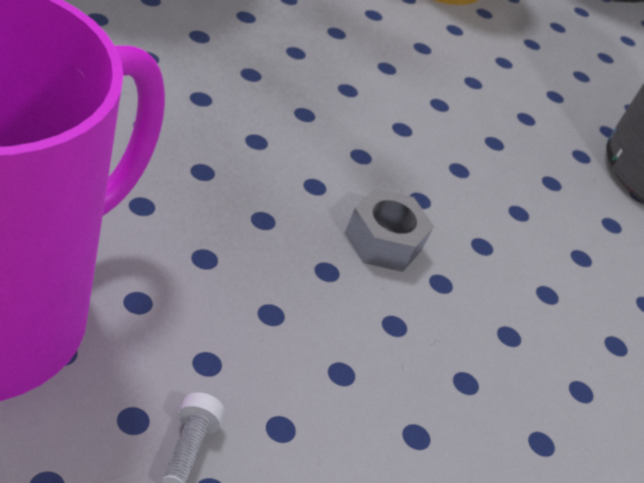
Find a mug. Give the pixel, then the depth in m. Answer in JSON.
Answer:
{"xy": [60, 175], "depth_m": 0.252}

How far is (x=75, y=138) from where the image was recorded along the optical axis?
246mm

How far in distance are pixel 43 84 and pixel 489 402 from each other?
21.0 centimetres

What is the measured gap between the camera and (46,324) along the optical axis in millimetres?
298

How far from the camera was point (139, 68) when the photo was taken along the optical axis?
30.8 cm

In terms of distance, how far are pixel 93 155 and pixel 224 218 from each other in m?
0.145

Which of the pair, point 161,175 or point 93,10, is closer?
point 161,175

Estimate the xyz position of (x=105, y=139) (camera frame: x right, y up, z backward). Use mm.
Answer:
(-62, 29, -264)

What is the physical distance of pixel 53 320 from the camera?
0.300 m

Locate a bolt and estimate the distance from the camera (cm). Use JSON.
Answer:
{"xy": [196, 424], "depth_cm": 31.5}

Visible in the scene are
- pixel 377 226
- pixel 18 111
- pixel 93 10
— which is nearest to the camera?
pixel 18 111

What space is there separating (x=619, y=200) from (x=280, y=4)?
8.71 inches

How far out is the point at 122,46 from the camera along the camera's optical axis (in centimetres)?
30.4

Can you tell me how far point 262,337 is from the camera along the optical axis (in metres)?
0.363

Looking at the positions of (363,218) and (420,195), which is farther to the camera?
(420,195)

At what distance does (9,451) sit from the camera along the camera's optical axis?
302 millimetres

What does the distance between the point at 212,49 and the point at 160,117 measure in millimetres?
161

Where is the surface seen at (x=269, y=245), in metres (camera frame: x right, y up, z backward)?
(-0.023, -0.002, -0.399)

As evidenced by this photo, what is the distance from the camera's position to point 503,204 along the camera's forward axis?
0.464m
